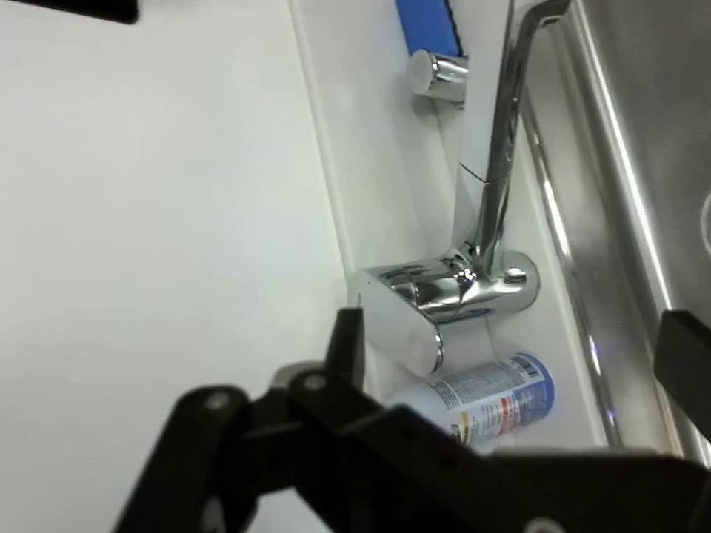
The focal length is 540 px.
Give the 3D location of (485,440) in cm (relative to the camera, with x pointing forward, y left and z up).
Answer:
(44.3, -10.8, -14.4)

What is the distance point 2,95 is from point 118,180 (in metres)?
0.09

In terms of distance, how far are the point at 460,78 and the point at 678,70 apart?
22.1 cm

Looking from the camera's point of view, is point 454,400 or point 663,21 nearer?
point 454,400

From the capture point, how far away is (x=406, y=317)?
0.37 meters

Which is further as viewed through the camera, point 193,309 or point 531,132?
point 531,132

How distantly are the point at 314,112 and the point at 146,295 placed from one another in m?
0.23

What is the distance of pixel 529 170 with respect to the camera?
0.52 m

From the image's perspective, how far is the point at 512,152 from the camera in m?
0.39

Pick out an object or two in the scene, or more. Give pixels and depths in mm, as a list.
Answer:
- tap (482, 215): 416 mm

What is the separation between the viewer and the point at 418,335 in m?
0.36

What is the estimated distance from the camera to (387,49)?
583 millimetres

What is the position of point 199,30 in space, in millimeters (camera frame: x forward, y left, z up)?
(469, 129, 197)

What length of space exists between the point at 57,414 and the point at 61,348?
4.2 centimetres

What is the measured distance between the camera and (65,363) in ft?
1.21

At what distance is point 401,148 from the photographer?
0.56m

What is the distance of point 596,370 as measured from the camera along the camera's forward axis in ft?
1.59

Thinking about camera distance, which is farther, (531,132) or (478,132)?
(531,132)
